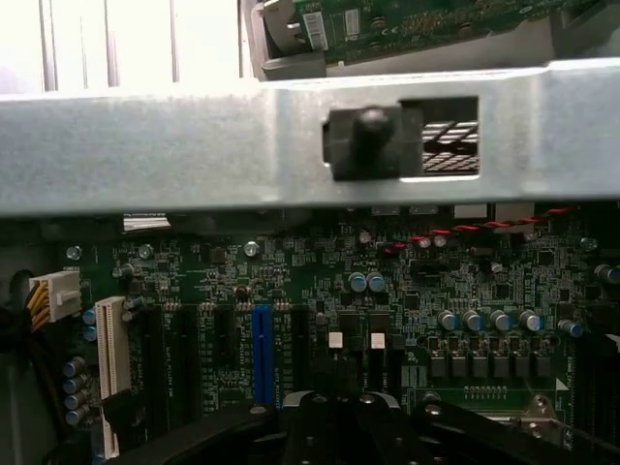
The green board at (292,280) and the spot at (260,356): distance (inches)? I'd say 1.7 in.
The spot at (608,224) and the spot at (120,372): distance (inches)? I'd say 10.3 in.
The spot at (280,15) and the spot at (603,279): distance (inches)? I'd say 7.6 in.
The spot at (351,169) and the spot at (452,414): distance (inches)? I'd say 3.0 in.
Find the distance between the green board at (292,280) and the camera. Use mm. Estimated at 201 mm.
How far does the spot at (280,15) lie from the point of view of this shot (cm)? Approximately 14.9 cm.
